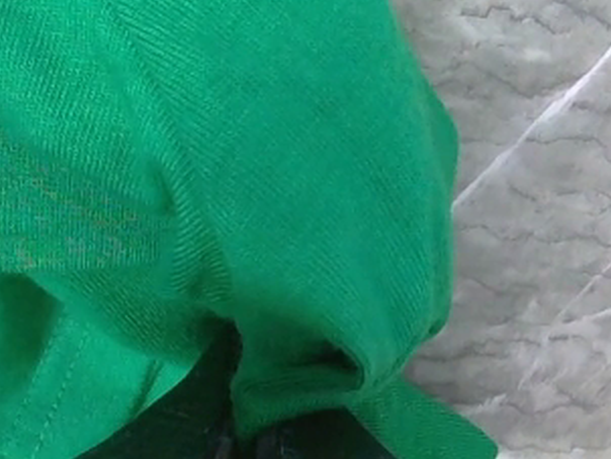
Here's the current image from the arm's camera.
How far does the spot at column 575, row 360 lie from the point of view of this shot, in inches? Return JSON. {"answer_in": 6.9}
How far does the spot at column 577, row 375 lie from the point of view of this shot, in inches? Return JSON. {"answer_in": 6.9}
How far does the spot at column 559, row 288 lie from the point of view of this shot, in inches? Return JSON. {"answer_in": 6.7}
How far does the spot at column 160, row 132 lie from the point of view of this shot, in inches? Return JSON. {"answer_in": 3.5}
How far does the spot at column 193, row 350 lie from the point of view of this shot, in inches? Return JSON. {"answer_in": 5.4}
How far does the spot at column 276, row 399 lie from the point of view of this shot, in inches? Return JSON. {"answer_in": 3.9}
